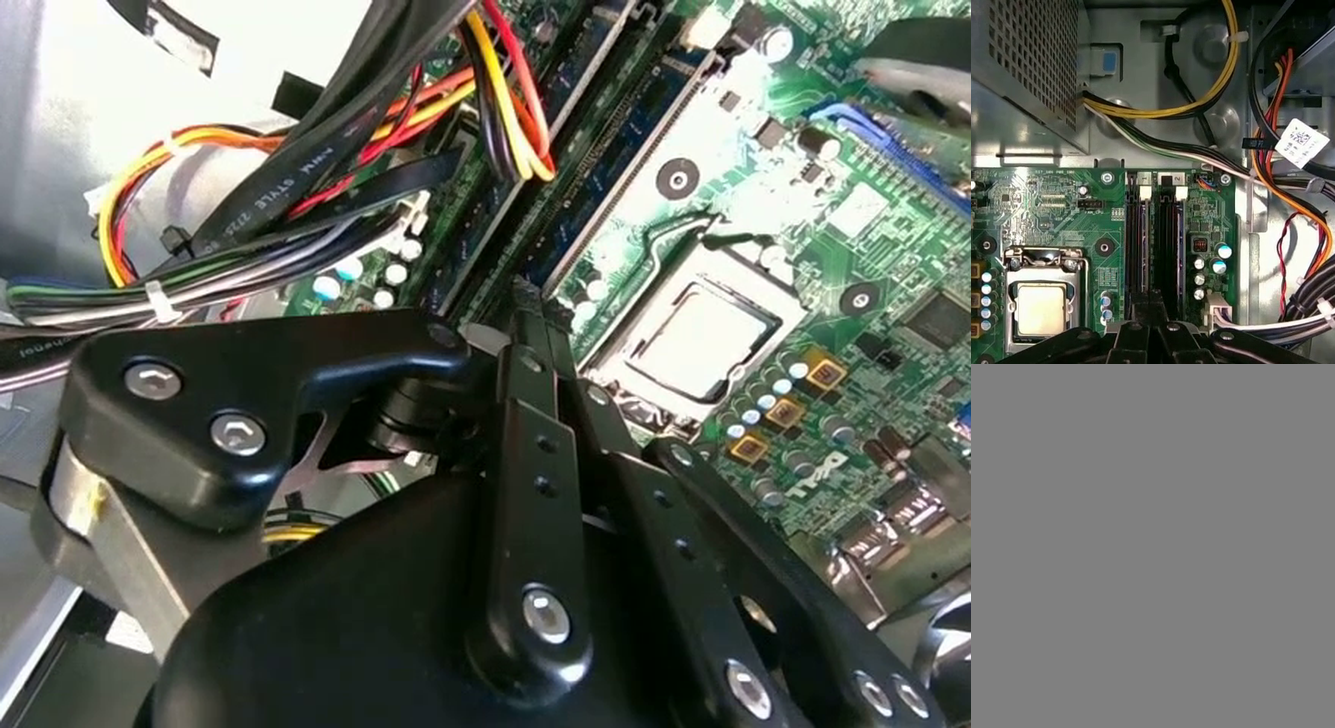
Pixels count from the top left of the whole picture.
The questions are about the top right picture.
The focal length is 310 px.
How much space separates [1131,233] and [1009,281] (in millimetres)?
81

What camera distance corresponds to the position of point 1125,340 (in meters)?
0.09

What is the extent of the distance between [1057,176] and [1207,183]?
0.305ft

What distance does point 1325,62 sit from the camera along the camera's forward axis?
149 millimetres

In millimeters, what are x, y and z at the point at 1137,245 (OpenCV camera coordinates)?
(-9, 36, 174)

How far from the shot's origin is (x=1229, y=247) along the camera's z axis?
183 millimetres

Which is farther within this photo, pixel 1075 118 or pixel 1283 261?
pixel 1283 261

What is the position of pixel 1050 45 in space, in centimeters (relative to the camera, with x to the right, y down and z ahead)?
(-4.0, -5.3, 11.6)

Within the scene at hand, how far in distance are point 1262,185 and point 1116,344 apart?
5.47 inches

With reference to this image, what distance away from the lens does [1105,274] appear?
18.6 cm

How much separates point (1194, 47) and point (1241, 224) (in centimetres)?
11.8

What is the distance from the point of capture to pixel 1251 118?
198 mm

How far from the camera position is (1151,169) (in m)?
0.18

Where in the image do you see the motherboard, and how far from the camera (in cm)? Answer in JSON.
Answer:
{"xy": [1060, 214], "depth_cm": 18.7}

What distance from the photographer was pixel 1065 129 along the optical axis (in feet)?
0.45

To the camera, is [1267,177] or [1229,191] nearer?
[1267,177]

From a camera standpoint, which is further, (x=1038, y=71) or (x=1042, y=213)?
(x=1042, y=213)

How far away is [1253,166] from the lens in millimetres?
171
